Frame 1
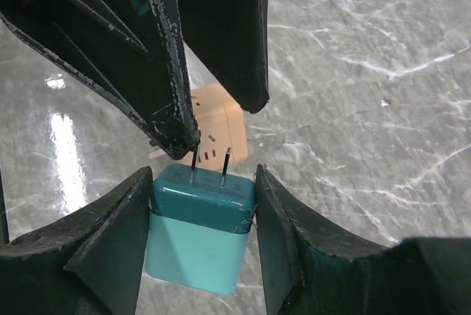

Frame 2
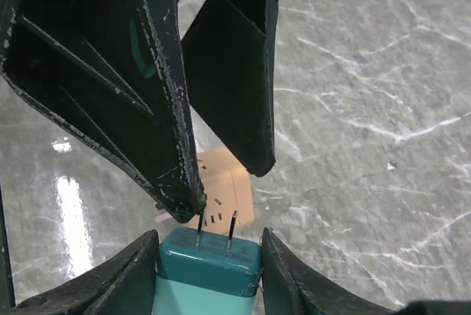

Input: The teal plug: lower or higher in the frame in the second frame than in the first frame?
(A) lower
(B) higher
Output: A
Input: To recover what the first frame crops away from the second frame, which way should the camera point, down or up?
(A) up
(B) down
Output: A
